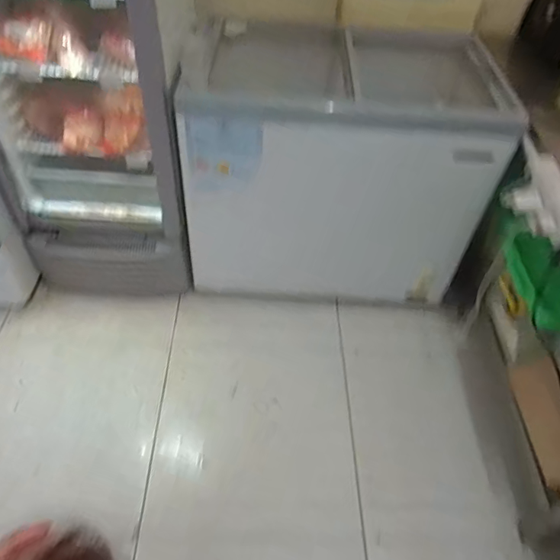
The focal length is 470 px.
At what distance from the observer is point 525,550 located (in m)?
1.275

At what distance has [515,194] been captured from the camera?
1.122m

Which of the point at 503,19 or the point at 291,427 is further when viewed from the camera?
the point at 503,19

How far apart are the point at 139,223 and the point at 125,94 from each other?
0.444 metres

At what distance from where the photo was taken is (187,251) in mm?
1641

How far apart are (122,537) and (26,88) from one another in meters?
1.288

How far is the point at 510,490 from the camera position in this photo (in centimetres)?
136.3

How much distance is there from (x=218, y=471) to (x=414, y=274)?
35.93 inches

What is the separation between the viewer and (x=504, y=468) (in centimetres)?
140.4

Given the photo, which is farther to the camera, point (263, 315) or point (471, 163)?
point (263, 315)

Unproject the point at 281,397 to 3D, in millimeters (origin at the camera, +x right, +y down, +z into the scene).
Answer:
(6, 379, 1536)

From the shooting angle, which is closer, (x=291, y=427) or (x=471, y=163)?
(x=471, y=163)

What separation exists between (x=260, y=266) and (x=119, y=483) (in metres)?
0.822

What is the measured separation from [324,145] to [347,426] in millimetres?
843

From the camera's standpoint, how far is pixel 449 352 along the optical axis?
5.354ft

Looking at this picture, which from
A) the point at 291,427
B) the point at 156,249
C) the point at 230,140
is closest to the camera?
the point at 230,140

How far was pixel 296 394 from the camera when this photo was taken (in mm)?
1531

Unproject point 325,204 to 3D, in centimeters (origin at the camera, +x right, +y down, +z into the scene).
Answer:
(14.5, -24.3, 151.1)

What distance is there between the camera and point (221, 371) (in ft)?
5.344

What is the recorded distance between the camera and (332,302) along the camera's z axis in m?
1.770

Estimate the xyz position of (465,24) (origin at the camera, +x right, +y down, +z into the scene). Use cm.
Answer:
(59.8, -82.2, 151.8)

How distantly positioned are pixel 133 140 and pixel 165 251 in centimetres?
39.4

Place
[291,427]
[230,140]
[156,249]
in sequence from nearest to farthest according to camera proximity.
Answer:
[230,140] → [291,427] → [156,249]
